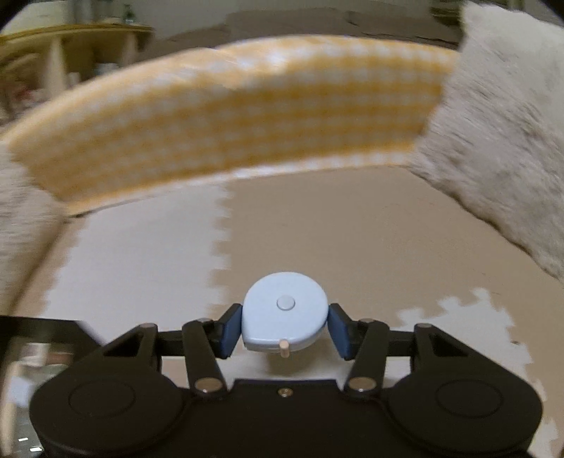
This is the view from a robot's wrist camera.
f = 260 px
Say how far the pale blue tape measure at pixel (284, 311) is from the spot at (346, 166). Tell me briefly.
Around 13.9 in, point to point.
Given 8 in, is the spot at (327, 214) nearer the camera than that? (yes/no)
No
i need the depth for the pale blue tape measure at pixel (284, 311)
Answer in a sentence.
It's roughly 5.2 in from the lens.
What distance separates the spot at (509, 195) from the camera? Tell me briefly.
9.5 in from the camera.
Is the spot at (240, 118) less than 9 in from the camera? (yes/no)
No
